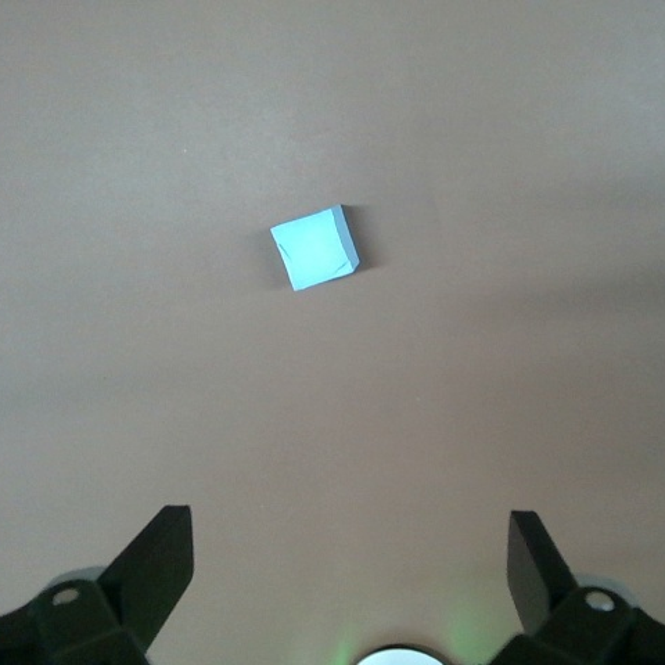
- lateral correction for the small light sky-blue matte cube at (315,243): Left
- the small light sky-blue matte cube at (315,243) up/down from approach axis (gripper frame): 120 mm up
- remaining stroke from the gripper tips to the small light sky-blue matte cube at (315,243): 332 mm
